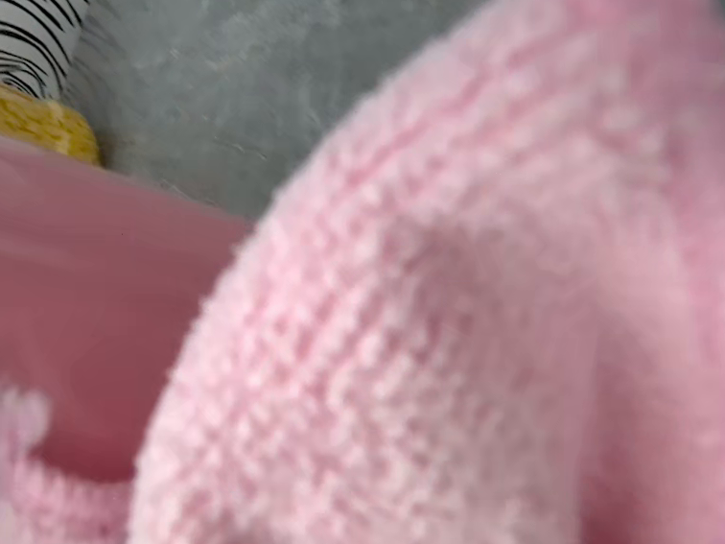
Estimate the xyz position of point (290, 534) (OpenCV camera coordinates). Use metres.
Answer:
(-0.006, 0.018, 0.046)

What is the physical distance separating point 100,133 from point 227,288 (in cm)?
44.5

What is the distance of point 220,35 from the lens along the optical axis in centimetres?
36.6

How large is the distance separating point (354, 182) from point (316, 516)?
2.3 cm

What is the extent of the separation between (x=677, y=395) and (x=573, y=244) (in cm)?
1.6

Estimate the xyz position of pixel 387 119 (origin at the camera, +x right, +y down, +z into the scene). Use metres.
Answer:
(0.002, -0.011, 0.050)

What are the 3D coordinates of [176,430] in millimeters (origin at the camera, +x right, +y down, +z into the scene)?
(-15, 12, 49)

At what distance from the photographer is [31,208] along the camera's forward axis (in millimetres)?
74

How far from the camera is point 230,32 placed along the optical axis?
35.9cm

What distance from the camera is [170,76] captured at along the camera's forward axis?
39.5 centimetres

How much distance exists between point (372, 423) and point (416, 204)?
1.5 cm

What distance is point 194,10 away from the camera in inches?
15.42

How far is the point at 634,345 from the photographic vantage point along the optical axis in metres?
0.051

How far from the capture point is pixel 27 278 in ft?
0.238

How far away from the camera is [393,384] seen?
0.146 feet

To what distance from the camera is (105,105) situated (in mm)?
452
